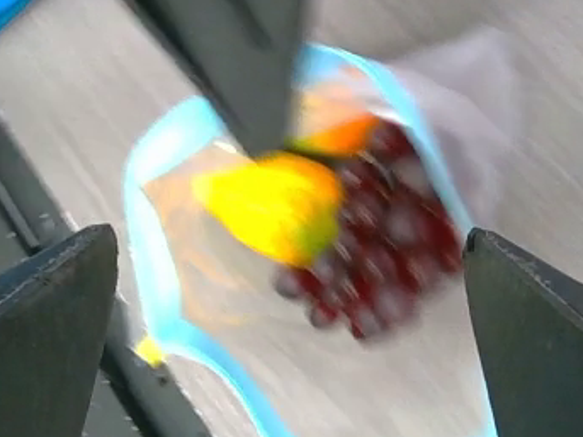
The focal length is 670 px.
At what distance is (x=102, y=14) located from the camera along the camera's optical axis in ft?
1.60

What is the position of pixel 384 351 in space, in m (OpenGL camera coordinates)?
(0.059, -0.083, -0.427)

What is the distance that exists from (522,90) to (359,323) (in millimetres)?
183

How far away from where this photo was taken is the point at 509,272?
0.393ft

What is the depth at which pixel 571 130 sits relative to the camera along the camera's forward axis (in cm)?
40.5

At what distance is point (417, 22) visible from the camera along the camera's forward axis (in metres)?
0.43

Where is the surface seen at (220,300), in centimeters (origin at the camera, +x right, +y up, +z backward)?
(-4.8, -5.4, -45.5)

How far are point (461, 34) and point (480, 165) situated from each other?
0.285 feet

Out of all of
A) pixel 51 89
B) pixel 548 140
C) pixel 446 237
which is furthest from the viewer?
pixel 51 89

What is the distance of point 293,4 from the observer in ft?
0.61

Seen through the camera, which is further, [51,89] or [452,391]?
[51,89]

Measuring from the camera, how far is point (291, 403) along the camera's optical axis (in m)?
0.44

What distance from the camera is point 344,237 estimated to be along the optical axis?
36.0 cm

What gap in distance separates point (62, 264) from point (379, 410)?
13.47 inches

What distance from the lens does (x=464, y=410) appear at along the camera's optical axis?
41.4 cm

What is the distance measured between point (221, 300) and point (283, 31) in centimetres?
28.8

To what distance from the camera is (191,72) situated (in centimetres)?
19.4

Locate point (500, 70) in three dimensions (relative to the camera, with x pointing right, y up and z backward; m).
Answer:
(0.134, 0.094, -0.416)

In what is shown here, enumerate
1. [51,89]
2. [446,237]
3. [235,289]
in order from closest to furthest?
[446,237]
[235,289]
[51,89]

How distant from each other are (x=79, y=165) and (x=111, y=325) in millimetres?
117

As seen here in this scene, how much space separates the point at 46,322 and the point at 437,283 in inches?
10.43

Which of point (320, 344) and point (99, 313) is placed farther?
point (320, 344)

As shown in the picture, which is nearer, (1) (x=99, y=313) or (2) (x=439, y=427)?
(1) (x=99, y=313)
